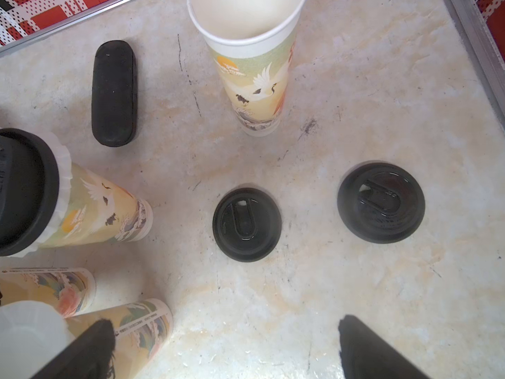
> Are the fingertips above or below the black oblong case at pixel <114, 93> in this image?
In the image, the fingertips are below the black oblong case at pixel <114, 93>.
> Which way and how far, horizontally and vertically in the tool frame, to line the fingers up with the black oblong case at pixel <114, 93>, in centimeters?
The sideways and vertical offset from the gripper's axis to the black oblong case at pixel <114, 93> is 16.5 cm to the left and 7.1 cm up.
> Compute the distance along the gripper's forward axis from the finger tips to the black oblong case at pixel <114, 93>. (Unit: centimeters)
Roughly 31.8 cm ahead of the tips.
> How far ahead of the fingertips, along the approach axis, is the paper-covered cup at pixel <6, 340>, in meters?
Roughly 0.034 m ahead of the tips.
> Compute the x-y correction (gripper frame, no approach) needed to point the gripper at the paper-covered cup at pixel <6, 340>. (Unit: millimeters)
The sideways and vertical offset from the gripper's axis to the paper-covered cup at pixel <6, 340> is 140 mm to the left and 51 mm down.
